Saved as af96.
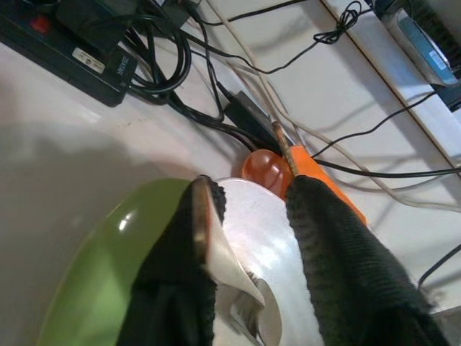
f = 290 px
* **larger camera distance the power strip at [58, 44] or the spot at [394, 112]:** spot at [394, 112]
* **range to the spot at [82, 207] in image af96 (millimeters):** 179
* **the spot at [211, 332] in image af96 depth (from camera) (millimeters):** 66
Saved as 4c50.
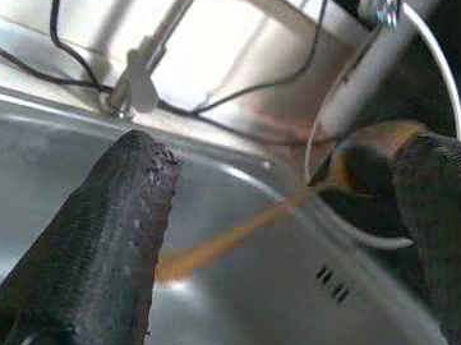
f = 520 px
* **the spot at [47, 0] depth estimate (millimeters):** 494
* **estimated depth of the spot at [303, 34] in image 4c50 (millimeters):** 736
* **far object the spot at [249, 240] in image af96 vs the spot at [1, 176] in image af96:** spot at [249, 240] in image af96
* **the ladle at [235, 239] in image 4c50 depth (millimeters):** 667
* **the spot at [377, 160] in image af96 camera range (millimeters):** 473
